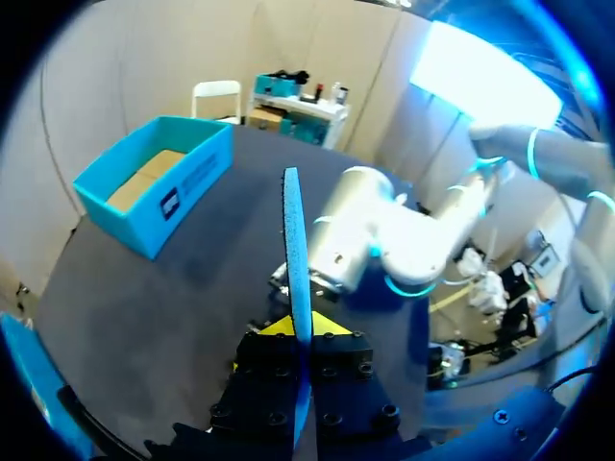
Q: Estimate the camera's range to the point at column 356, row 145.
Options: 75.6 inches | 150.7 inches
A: 75.6 inches
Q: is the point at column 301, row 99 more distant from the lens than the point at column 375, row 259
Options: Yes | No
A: Yes
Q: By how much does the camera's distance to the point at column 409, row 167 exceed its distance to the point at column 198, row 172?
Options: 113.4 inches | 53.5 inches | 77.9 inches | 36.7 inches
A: 53.5 inches
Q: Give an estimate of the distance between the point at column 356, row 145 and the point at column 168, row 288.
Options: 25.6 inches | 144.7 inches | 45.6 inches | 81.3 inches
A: 81.3 inches
